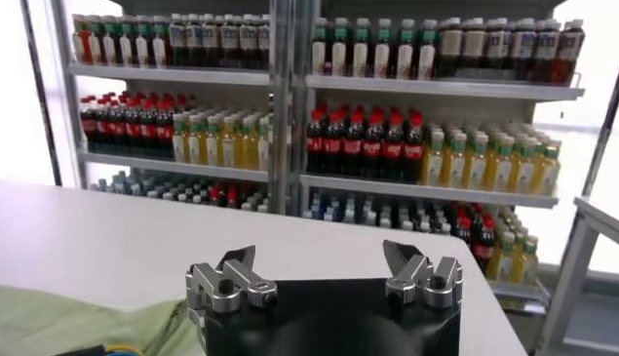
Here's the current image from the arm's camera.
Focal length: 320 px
1. When you look at this picture and think about how far things are from the camera, which would you say is nearer, the point at (375,201) or the point at (354,227)?
the point at (354,227)
2. For this photo, is the point at (542,63) or the point at (490,325) closer to the camera?
the point at (490,325)
3. Depth reading at the point at (448,14)? A rough figure will do. Say it as you would aloud.
forty-nine inches
